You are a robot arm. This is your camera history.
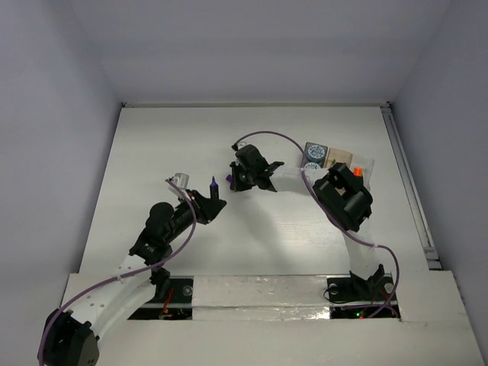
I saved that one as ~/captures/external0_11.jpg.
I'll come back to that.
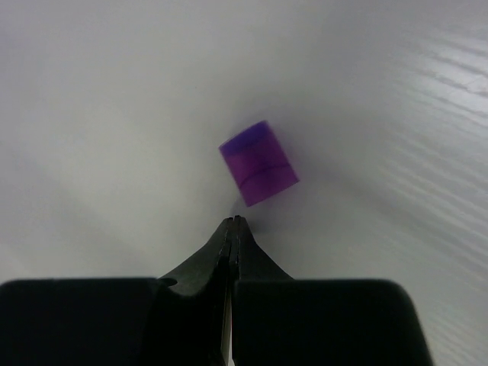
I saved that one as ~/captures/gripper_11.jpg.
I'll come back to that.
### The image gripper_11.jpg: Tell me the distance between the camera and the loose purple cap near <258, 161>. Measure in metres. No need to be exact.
0.14 m

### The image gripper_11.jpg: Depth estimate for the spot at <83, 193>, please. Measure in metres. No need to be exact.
0.19 m

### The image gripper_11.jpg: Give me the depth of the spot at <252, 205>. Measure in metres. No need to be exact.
0.14 m

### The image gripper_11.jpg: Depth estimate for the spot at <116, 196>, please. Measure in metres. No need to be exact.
0.18 m

